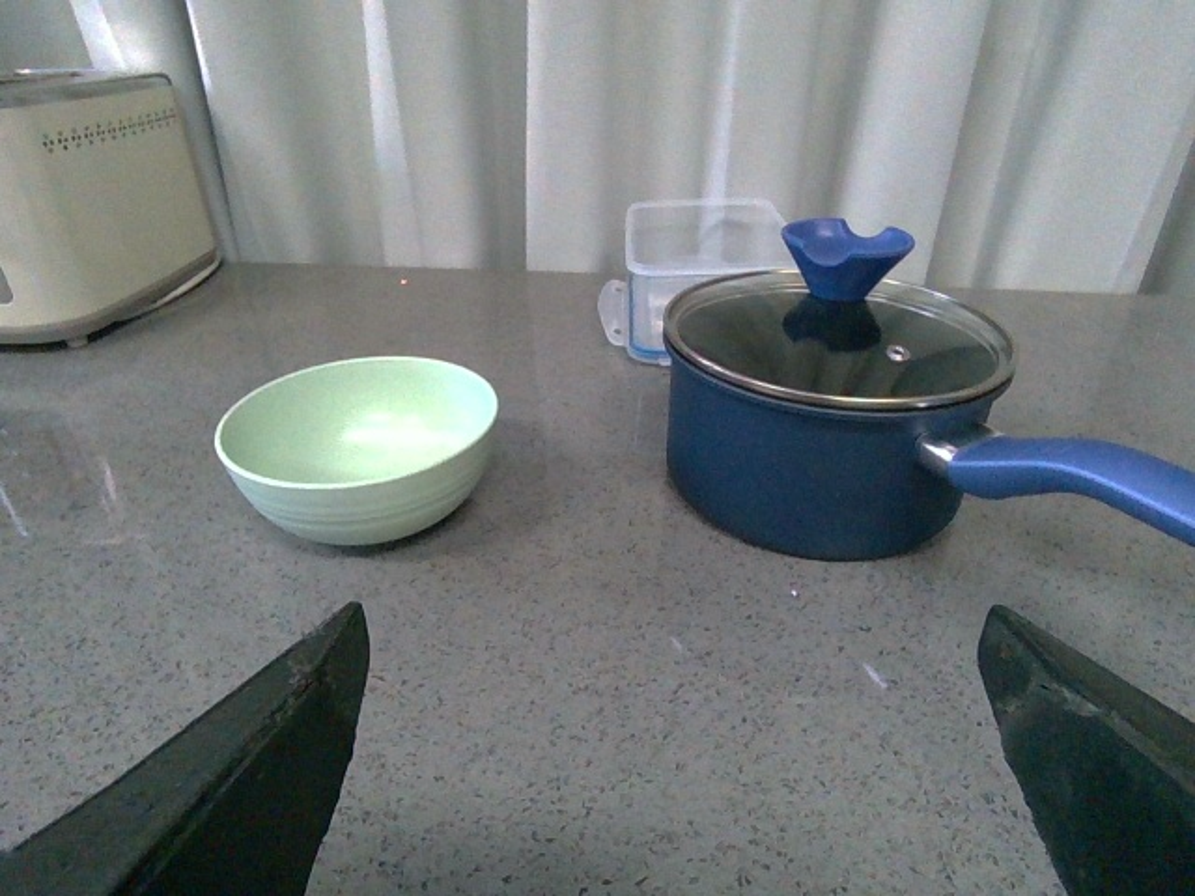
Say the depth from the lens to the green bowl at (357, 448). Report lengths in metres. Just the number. 0.418
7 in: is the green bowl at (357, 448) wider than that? no
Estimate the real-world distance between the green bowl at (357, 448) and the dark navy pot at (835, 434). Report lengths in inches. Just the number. 10.2
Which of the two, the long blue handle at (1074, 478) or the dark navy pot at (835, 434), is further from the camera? dark navy pot
